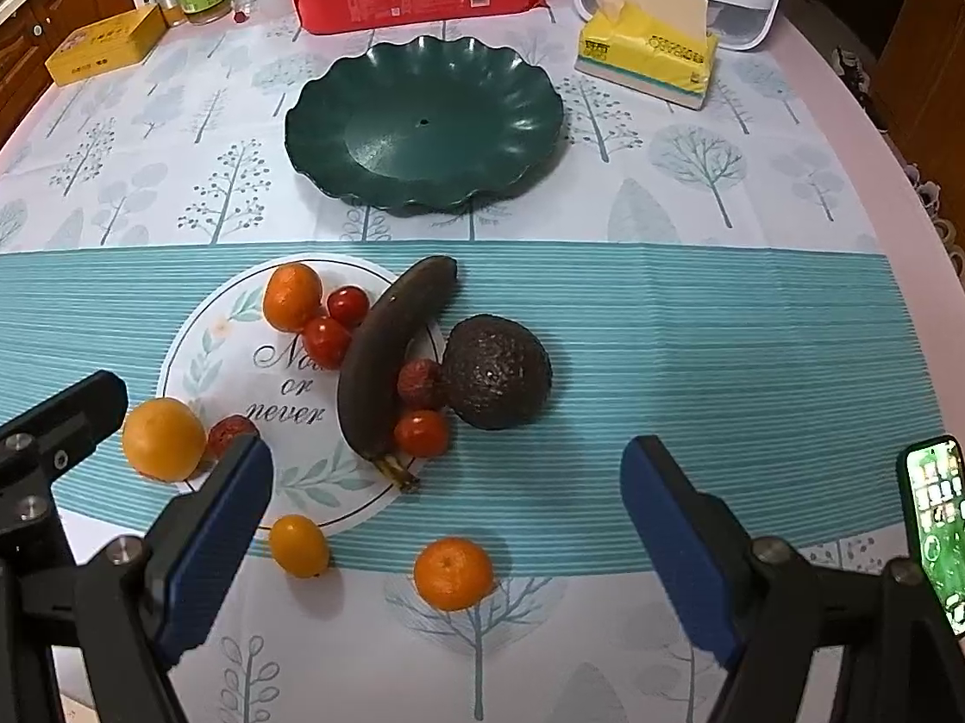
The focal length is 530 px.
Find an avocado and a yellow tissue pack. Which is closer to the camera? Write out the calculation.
Avocado: pixel (494, 364), depth ≈ 27.1 cm
Yellow tissue pack: pixel (657, 57), depth ≈ 43.3 cm
Comparison: 27.1 < 43.3
Answer: avocado
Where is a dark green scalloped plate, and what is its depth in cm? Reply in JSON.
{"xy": [432, 123], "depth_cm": 44.5}
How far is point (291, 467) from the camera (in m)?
0.296
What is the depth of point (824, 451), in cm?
27.3
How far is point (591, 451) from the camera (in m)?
0.292
